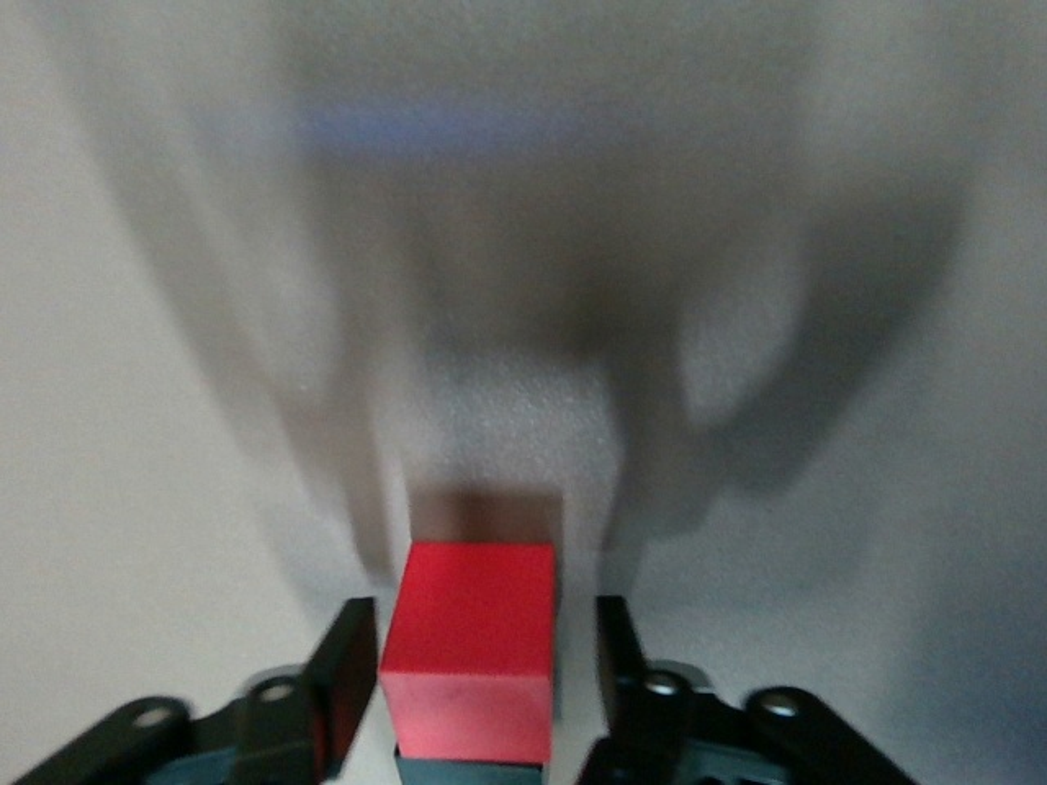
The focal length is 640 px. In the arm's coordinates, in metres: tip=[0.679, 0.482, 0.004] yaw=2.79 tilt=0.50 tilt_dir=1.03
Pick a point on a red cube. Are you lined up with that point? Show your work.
Red cube: at (467, 661)
Going straight down, the gripper lands at: (485, 625)
Error right in the image ≈ 0.001 m
Error up in the image ≈ 0.026 m, after correcting for the viewing angle (in raw pixels, the point is below the landing spot)
Image right, in the arm's axes = (cos(yaw), sin(yaw)) = (cos(2.79), sin(2.79)) = (-0.939, 0.344)
Image up, in the arm's axes = (-sin(yaw), cos(yaw)) = (-0.344, -0.939)
Move = error right × image right + error up × image up = 0.001 × (-0.939, 0.344) + 0.026 × (-0.344, -0.939) = (-0.010, -0.024) m
New position = tip + move = (0.679, 0.482) + (-0.010, -0.024) = (0.669, 0.458) m
Distance to move = √((-0.010)² + (-0.024)²) = 0.026 m
Lined up (within 0.02 m)? 0.026 ≥ 0.02, so no
